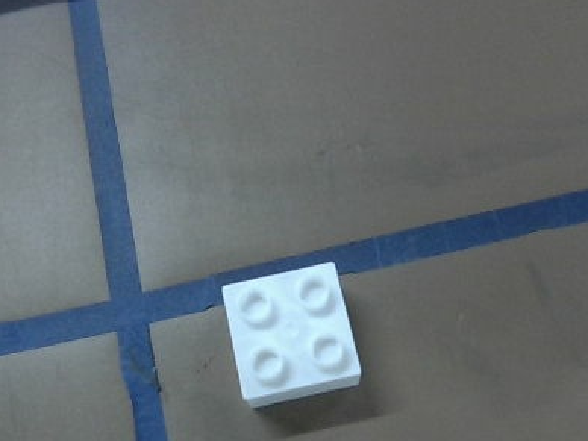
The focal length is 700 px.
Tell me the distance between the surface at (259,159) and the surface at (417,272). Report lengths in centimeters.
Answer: A string stretched from the surface at (259,159) to the surface at (417,272) would measure 6.1cm.
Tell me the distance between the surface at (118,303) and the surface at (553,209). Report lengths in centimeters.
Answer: A string stretched from the surface at (118,303) to the surface at (553,209) would measure 13.4cm.
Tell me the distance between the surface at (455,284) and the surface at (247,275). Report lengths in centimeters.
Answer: A string stretched from the surface at (455,284) to the surface at (247,275) would measure 6.2cm.
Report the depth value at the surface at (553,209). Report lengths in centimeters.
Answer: The depth of the surface at (553,209) is 21.4cm.
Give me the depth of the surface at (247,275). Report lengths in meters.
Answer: The estimated depth of the surface at (247,275) from the camera is 0.212m.
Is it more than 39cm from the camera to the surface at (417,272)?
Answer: no
